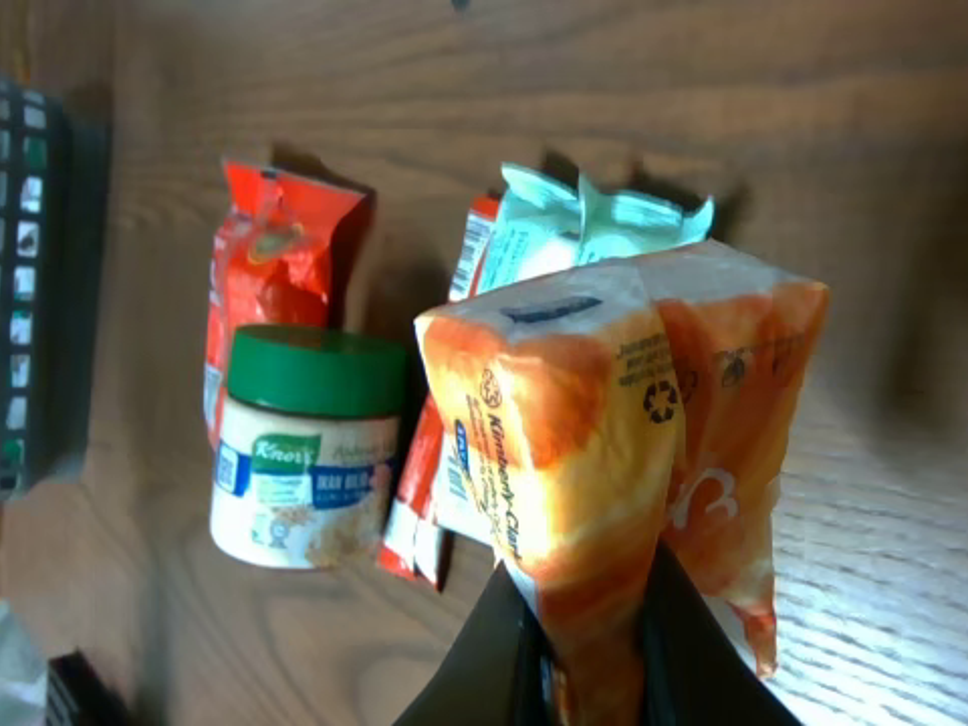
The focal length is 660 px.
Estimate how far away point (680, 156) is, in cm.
19.5
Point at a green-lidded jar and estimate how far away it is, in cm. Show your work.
Location: (303, 474)
Opposite edges: (220, 437), (394, 461)
Size in the image = √((394 − 220)² + (461 − 437)²) = 176 px
Actual size ≈ 6.2 cm
Depth = focal length × actual size / size in the image = 660 × 6.2 / 176 = 23.2 cm
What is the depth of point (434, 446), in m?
0.246
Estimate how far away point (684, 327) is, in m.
0.081
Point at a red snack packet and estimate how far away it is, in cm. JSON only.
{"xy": [271, 249], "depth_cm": 29.8}
